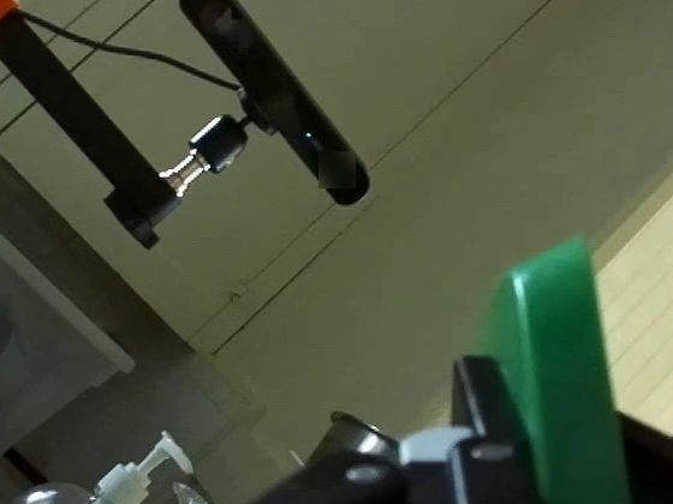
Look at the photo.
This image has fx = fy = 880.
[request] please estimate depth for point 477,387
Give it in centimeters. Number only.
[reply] 15
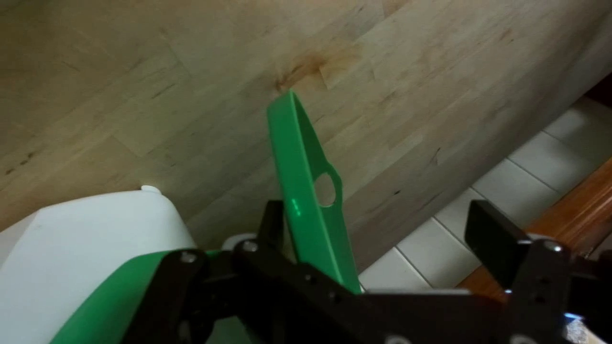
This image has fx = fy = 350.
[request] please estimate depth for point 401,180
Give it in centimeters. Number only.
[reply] 40
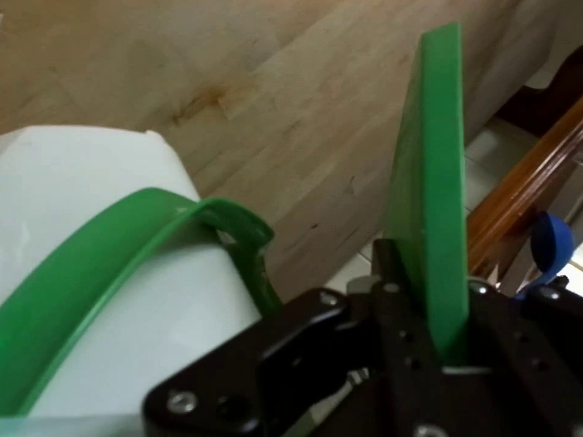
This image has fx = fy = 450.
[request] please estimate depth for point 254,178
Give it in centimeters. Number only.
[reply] 38
